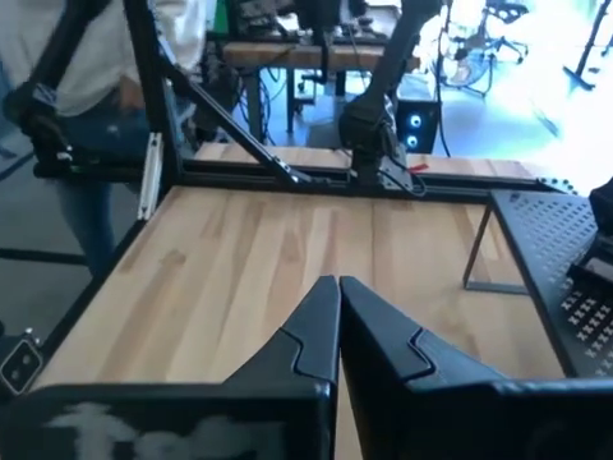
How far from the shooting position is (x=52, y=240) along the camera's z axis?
202.4cm

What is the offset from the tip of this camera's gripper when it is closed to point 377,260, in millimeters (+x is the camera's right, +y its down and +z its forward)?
(95, 26, 512)

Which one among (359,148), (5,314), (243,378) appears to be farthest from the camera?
(5,314)

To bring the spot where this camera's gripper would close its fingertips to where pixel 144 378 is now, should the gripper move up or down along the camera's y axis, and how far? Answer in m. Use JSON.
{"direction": "down", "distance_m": 0.146}

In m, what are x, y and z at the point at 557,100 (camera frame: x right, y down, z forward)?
(2.250, -1.162, 3.688)

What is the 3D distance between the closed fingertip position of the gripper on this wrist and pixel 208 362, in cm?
40.9

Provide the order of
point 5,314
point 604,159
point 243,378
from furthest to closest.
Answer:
1. point 604,159
2. point 5,314
3. point 243,378

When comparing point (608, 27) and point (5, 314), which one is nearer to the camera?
point (5, 314)

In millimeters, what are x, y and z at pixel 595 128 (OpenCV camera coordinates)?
(2220, -779, 3153)

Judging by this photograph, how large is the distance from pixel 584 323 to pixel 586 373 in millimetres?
50

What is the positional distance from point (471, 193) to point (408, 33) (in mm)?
295

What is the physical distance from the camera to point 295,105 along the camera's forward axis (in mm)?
2862

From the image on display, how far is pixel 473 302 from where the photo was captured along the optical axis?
55.2cm

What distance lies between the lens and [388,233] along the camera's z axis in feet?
2.211

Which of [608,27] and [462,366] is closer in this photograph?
[462,366]

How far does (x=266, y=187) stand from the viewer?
0.774m

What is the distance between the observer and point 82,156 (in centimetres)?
81.9

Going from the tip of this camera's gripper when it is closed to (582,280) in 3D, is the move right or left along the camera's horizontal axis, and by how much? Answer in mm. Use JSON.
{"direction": "right", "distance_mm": 219}

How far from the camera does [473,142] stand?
9.778 ft

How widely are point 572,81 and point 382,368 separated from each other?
16.666 ft

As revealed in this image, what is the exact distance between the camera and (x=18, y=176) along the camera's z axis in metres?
2.531

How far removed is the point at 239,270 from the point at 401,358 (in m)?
0.549

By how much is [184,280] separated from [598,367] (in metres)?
0.477

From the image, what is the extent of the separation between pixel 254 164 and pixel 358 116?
238 millimetres

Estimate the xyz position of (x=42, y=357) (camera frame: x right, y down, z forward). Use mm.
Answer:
(-298, 144, 467)

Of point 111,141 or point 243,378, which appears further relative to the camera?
point 111,141

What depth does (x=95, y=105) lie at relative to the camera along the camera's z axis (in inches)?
30.33
